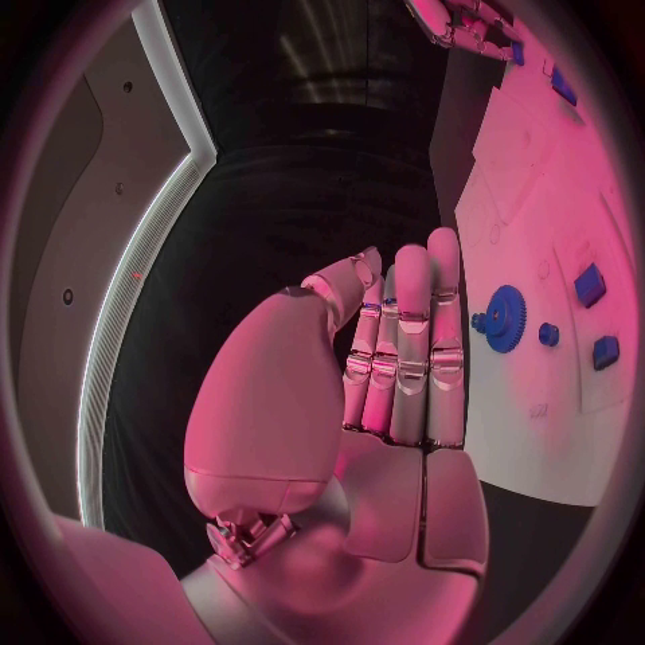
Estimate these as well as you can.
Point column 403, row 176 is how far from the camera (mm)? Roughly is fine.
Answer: 825 millimetres
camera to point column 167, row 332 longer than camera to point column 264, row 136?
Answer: No
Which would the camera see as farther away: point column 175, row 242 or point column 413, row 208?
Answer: Point column 175, row 242
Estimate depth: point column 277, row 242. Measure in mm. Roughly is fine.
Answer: 845 millimetres
